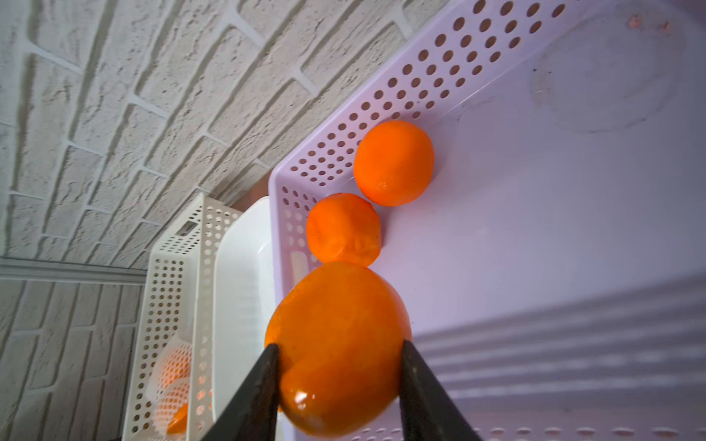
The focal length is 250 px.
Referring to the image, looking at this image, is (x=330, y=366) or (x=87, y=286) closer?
(x=330, y=366)

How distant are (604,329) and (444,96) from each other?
0.647ft

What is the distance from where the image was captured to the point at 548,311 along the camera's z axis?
16.5cm

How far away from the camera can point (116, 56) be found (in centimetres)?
28.2

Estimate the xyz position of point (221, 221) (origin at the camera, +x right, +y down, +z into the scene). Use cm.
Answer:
(-20.1, 0.7, 42.0)

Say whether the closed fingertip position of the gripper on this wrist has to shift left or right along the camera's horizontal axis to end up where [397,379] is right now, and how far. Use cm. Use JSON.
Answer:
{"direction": "right", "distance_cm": 1.9}

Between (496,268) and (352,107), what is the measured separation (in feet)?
0.569

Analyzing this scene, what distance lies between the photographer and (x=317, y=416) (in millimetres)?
74

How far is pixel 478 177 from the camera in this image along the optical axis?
21.2cm

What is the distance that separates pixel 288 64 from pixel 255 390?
0.331 m

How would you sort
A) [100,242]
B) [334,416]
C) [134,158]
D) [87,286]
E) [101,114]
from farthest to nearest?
[87,286], [100,242], [134,158], [101,114], [334,416]

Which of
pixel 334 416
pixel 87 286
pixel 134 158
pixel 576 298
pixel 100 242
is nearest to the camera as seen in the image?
pixel 334 416

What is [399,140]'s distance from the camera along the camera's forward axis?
0.694 ft

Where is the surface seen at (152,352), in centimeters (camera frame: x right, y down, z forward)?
(-35.5, 23.9, 46.7)

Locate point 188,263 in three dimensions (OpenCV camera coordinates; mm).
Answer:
(-347, 99, 565)

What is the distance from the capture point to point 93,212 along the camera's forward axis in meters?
0.503

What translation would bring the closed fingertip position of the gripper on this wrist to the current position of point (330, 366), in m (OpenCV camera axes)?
(-0.004, -0.007, -0.018)

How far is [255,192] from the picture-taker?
483mm

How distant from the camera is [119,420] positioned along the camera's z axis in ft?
1.997

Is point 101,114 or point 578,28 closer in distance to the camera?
point 578,28

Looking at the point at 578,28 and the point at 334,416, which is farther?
the point at 578,28

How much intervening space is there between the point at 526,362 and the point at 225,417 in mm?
192

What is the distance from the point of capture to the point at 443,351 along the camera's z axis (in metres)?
0.201

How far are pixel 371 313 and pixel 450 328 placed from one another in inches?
5.86

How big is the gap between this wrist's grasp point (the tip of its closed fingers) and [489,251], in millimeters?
155

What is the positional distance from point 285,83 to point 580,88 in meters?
0.301

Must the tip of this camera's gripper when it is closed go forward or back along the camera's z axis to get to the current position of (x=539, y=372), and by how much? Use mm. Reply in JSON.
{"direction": "forward", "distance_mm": 67}
